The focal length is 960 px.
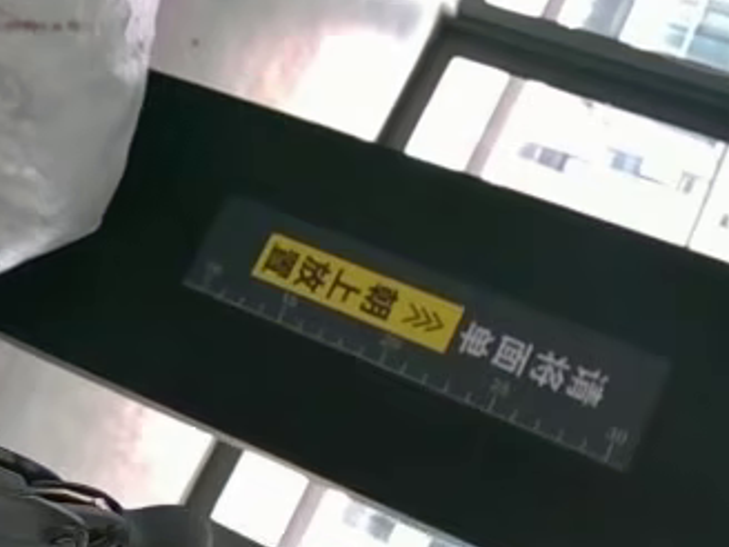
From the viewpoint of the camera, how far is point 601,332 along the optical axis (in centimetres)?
38.8

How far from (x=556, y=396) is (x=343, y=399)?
8.5cm

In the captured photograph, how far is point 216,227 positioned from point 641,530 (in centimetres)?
21.6

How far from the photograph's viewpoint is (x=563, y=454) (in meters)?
0.372

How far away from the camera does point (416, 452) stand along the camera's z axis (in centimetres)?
37.9

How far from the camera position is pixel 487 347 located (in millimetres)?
391

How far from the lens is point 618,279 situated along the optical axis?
1.296 ft

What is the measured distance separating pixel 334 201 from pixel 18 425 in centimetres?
21.5

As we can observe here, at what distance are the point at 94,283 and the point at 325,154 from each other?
118 mm

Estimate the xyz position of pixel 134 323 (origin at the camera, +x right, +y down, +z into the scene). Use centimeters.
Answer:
(-10.1, 2.2, 41.4)

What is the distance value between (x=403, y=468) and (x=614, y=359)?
0.307 ft

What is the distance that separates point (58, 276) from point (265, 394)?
0.372 feet

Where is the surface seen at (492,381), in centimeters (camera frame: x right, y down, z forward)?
(5.0, 4.4, 38.5)

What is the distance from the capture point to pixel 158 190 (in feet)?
1.431

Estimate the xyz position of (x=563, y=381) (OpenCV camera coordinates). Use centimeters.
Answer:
(7.8, 4.3, 38.2)

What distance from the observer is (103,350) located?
41.2 cm

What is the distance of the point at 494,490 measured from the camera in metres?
0.370

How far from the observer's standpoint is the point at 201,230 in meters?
0.427
